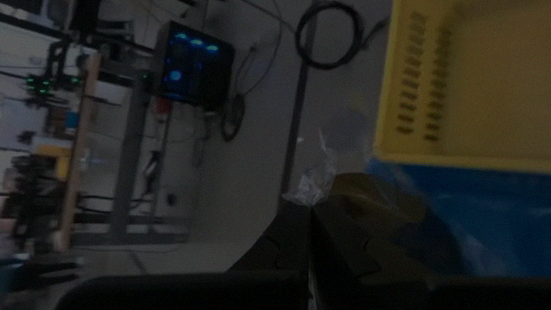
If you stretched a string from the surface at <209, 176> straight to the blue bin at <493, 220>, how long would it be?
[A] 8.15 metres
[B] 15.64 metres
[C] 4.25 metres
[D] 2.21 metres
D
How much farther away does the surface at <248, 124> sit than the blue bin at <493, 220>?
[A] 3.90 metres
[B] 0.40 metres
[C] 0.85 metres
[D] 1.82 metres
D
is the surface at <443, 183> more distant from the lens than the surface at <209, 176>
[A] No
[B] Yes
A
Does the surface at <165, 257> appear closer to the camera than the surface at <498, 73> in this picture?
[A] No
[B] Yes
A
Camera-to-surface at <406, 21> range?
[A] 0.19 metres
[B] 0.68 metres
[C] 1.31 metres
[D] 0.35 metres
A
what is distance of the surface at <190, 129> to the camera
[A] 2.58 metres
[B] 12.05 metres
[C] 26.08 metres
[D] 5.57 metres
A
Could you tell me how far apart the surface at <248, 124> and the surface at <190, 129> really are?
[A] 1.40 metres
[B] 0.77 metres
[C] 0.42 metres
B
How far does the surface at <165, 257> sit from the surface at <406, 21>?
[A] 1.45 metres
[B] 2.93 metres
B
